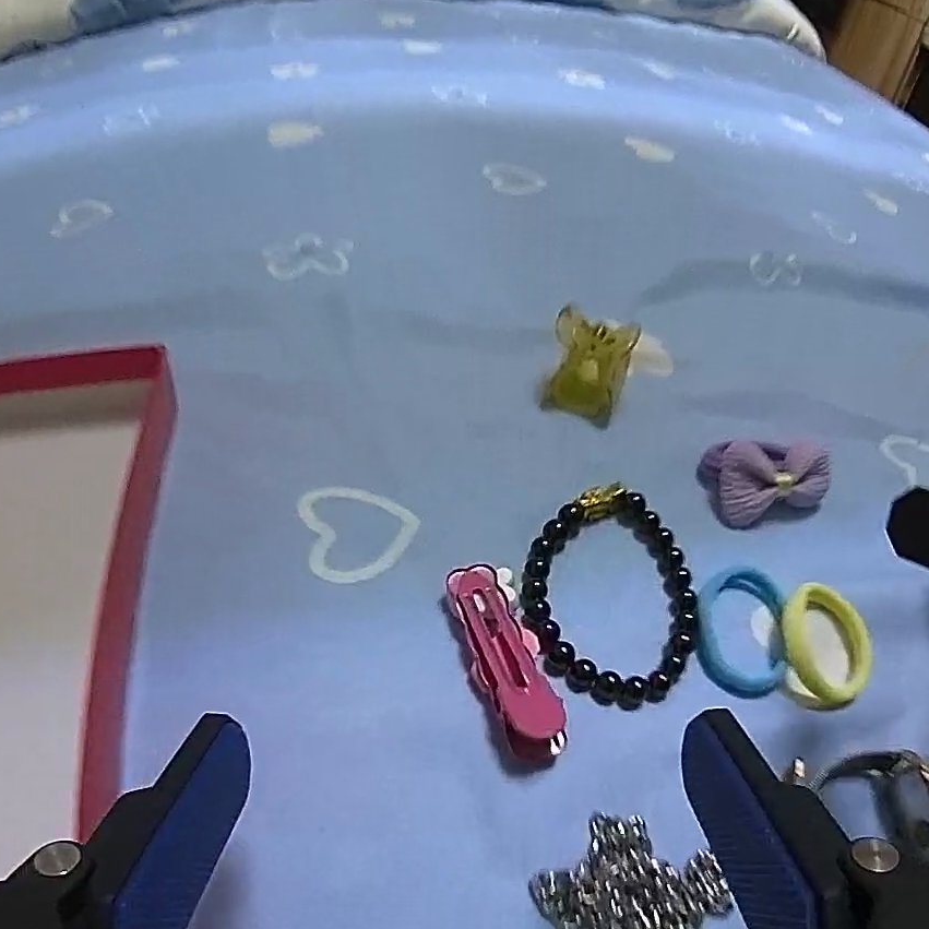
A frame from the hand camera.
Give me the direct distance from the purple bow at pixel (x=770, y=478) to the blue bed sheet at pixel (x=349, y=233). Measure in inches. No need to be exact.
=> 9
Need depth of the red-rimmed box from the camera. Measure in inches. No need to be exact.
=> 7
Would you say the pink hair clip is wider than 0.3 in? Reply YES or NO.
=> YES
